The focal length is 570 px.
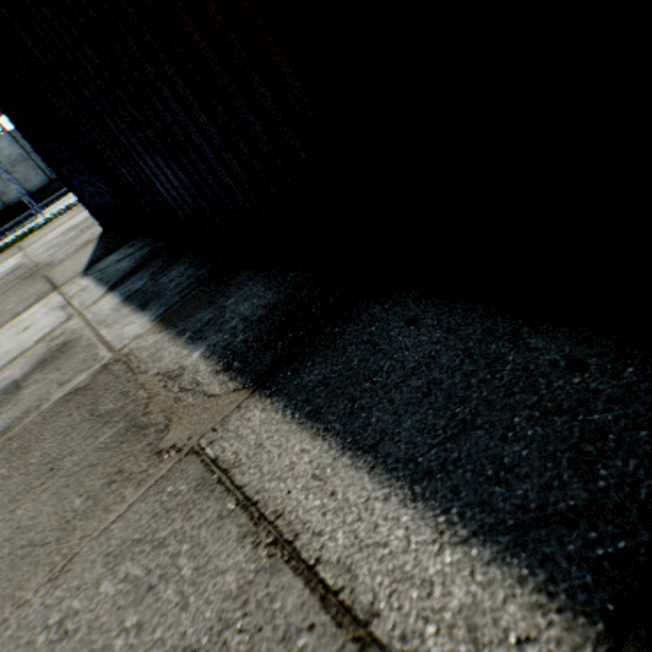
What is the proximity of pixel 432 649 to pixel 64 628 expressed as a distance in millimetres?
1471

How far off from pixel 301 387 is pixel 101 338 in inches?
115

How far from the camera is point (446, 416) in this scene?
6.21 feet

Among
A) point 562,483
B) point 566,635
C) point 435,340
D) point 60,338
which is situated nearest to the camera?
point 566,635

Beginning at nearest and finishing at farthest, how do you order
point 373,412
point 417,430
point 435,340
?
point 417,430 < point 373,412 < point 435,340

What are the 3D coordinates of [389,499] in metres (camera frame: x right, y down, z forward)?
(0.21, 0.54, 1.75)

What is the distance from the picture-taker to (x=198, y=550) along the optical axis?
2093 millimetres

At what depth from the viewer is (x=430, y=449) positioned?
1.81 meters

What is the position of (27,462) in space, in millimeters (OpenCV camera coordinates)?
(-1702, 795, 3644)

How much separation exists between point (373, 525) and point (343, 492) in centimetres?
21

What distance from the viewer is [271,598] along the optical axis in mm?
1727

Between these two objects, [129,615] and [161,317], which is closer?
[129,615]

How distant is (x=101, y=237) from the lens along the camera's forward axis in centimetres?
973

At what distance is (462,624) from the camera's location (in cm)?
131

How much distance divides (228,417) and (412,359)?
0.96m

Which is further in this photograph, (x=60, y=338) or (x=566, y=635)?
(x=60, y=338)

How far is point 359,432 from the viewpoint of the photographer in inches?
82.4

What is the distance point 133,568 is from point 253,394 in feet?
2.80

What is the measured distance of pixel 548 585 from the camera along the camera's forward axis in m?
1.26

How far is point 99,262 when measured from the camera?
793cm

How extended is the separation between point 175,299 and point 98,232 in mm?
6532

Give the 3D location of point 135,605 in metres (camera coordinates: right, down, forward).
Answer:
(-0.62, 0.94, 2.06)

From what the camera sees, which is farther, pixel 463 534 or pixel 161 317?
pixel 161 317
